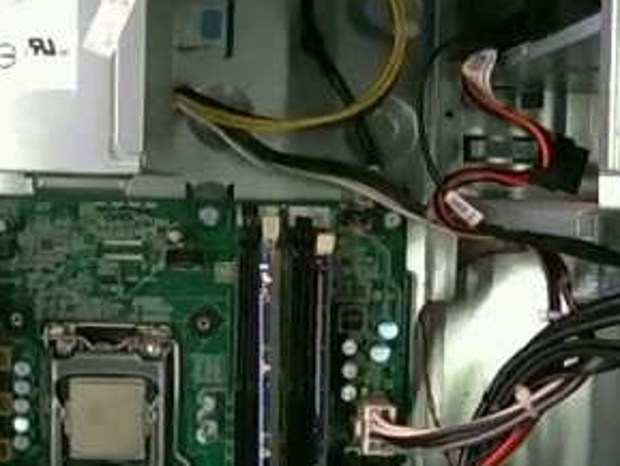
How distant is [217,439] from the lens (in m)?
0.341

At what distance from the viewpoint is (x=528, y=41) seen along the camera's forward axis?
0.268 m

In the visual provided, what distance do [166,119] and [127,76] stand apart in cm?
7.6

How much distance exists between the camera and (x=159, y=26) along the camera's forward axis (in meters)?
0.234

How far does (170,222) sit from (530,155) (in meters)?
0.147

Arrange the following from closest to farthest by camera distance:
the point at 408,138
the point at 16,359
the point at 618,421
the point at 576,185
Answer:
the point at 576,185 < the point at 16,359 < the point at 408,138 < the point at 618,421

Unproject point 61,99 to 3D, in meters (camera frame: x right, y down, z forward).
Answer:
(-0.057, -0.031, 0.191)

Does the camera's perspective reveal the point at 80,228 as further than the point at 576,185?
Yes

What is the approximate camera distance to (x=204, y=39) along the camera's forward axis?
0.343 meters

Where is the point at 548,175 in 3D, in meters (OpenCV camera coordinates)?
(0.073, -0.018, 0.272)

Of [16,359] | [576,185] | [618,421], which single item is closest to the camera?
[576,185]

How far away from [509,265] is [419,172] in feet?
0.181

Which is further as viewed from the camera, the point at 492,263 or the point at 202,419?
the point at 492,263

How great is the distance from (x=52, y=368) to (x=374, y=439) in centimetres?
12.7

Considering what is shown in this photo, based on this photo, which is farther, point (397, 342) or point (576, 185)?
point (397, 342)

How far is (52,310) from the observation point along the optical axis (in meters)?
0.332

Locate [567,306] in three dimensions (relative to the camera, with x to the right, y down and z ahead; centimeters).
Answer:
(9.1, 2.6, 31.7)

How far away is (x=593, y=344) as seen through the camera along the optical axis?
28.7 cm

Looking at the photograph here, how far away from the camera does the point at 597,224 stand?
211 mm

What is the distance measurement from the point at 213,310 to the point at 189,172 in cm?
5.7

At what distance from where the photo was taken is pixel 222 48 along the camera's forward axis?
34.5 centimetres

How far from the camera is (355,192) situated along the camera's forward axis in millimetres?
347

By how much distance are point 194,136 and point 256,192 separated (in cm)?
3.4
